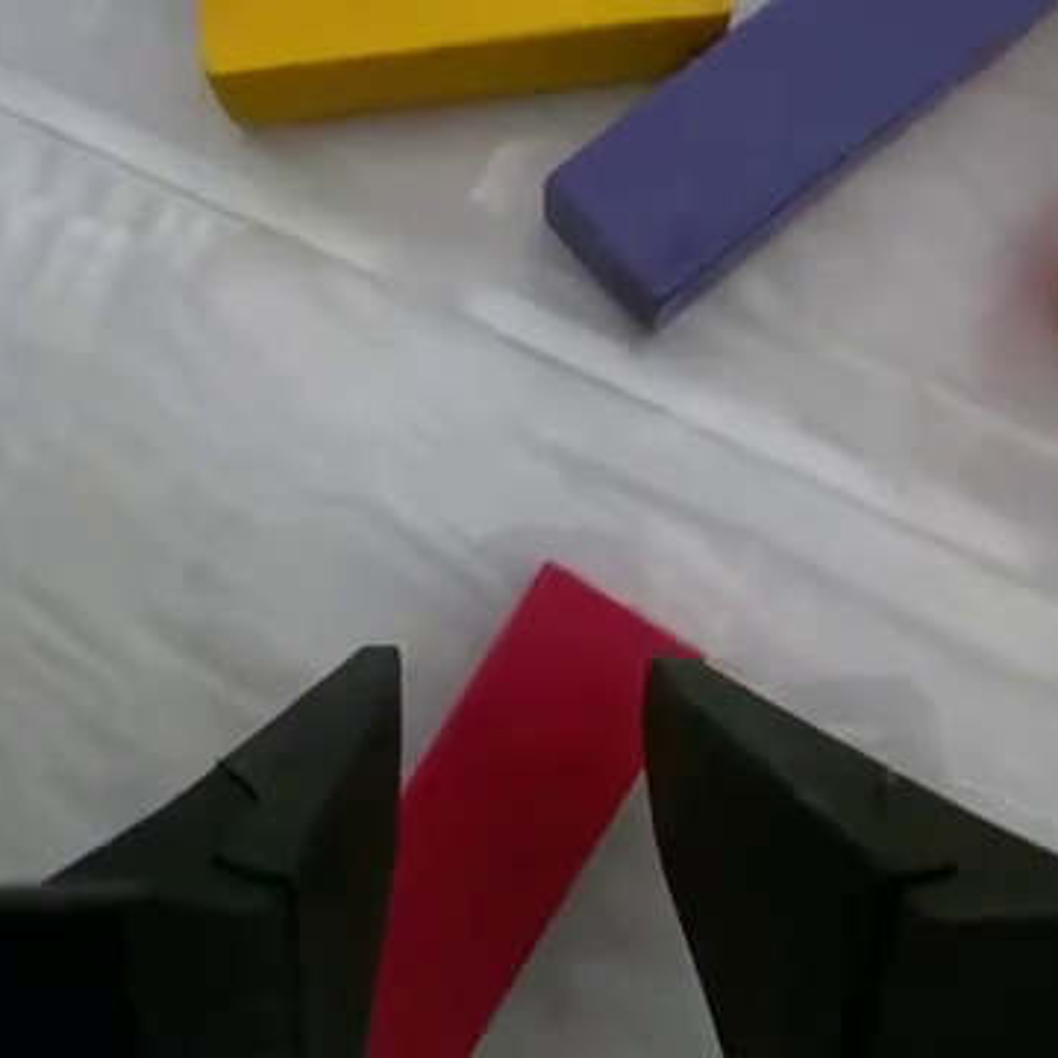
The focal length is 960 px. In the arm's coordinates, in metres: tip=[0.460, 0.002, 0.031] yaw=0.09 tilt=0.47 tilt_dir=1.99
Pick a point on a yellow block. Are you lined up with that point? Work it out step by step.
Yellow block: pixel (442, 45)
Spot straight below the gripper: (541, 682)
Error right in the image: about -0.013 m
Error up in the image: about 0.089 m
Image right, in the arm's axes = (cos(yaw), sin(yaw)) = (cos(0.09), sin(0.09)) = (0.996, 0.090)
Image up, in the arm's axes = (-sin(yaw), cos(yaw)) = (-0.090, 0.996)
Move = error right * image right + error up * image up = -0.013 * (0.996, 0.090) + 0.089 * (-0.090, 0.996) = (-0.021, 0.087) m
Goal = tip + move = (0.460, 0.002) + (-0.021, 0.087) = (0.439, 0.089) m
Distance to move = sqrt((-0.021)^2 + 0.087^2) = 0.089 m
Lined up (within 0.02 m)? 0.089 >= 0.02, so no
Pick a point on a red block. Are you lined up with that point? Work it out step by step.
Red block: pixel (501, 809)
Spot straight below the gripper: (541, 682)
Error right in the image: about -0.006 m
Error up in the image: about -0.017 m
Image right, in the arm's axes = (cos(yaw), sin(yaw)) = (cos(0.09), sin(0.09)) = (0.996, 0.090)
Image up, in the arm's axes = (-sin(yaw), cos(yaw)) = (-0.090, 0.996)
Move = error right * image right + error up * image up = -0.006 * (0.996, 0.090) + (-0.017) * (-0.090, 0.996) = (-0.004, -0.017) m
Goal = tip + move = (0.460, 0.002) + (-0.004, -0.017) = (0.456, -0.015) m
Distance to move = sqrt((-0.004)^2 + (-0.017)^2) = 0.017 m
Lined up (within 0.02 m)? 0.017 < 0.02, so yes
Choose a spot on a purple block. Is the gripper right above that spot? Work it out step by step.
Purple block: pixel (792, 133)
Spot straight below the gripper: (541, 682)
Error right in the image: about 0.035 m
Error up in the image: about 0.073 m
Image right, in the arm's axes = (cos(yaw), sin(yaw)) = (cos(0.09), sin(0.09)) = (0.996, 0.090)
Image up, in the arm's axes = (-sin(yaw), cos(yaw)) = (-0.090, 0.996)
Move = error right * image right + error up * image up = 0.035 * (0.996, 0.090) + 0.073 * (-0.090, 0.996) = (0.028, 0.076) m
Goal = tip + move = (0.460, 0.002) + (0.028, 0.076) = (0.488, 0.078) m
Distance to move = sqrt(0.028^2 + 0.076^2) = 0.081 m
Lined up (within 0.02 m)? 0.081 >= 0.02, so no
